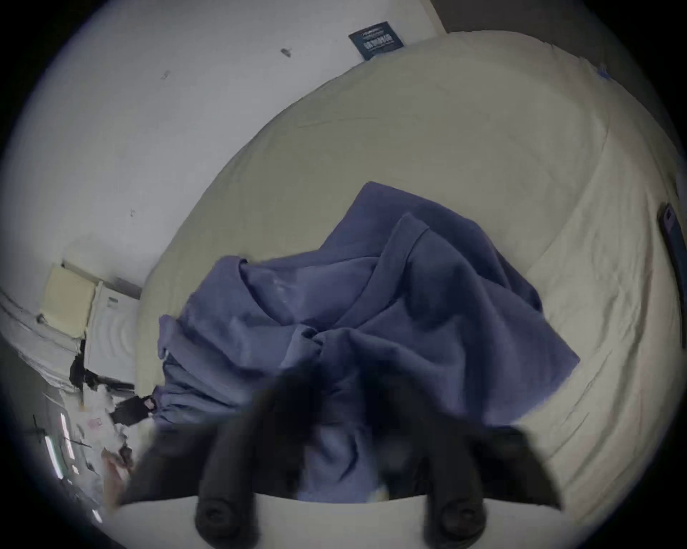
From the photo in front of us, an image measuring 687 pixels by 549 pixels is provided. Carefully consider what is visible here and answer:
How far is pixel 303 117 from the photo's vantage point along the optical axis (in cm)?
37.9

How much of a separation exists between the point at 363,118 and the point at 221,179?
54.1 centimetres

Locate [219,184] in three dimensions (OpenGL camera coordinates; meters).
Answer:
(-0.399, 0.292, -0.534)

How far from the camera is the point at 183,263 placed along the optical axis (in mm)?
434

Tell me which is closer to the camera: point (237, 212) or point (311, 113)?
point (237, 212)

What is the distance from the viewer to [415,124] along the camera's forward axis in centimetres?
18.4

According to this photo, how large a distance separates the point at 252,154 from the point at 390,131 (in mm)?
431

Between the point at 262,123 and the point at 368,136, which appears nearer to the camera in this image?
the point at 368,136

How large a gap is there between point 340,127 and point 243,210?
0.211 m

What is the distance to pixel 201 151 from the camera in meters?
0.570

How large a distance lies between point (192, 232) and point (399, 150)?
1.971ft

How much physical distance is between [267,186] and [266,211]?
68 millimetres

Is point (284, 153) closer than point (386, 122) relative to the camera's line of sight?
No

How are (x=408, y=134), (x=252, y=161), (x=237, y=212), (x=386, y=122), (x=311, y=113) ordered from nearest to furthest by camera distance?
(x=408, y=134) → (x=386, y=122) → (x=237, y=212) → (x=311, y=113) → (x=252, y=161)

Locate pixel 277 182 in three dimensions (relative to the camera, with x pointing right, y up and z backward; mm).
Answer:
(-103, 145, -286)

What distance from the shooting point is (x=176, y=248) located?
0.585 metres

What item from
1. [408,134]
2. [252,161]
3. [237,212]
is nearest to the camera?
[408,134]

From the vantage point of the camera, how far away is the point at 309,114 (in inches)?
14.67

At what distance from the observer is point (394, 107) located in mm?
216

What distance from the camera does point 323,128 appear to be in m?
0.289

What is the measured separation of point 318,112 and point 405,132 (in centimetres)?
27.5

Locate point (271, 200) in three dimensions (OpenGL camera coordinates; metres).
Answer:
(-0.105, 0.109, -0.271)

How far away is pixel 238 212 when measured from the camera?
0.325m
